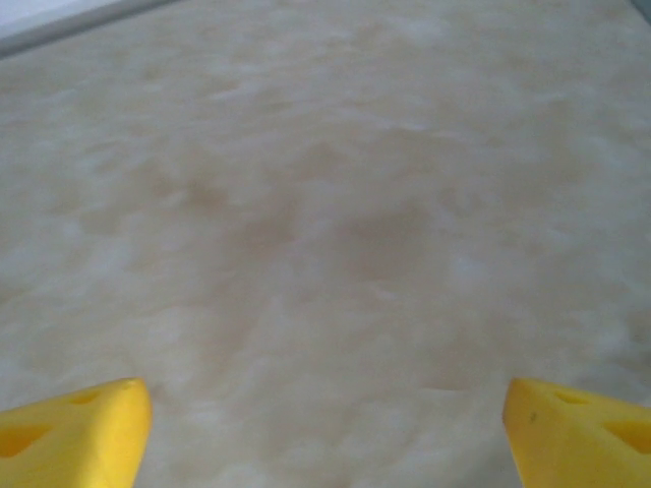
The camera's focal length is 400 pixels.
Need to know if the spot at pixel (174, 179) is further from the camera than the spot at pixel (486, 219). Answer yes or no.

Yes

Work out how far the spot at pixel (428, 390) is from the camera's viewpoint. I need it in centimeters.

21.4 cm

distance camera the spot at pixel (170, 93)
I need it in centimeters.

33.0 cm

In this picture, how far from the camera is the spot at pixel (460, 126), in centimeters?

27.5 cm

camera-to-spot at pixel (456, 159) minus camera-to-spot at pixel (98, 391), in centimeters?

18.3 cm

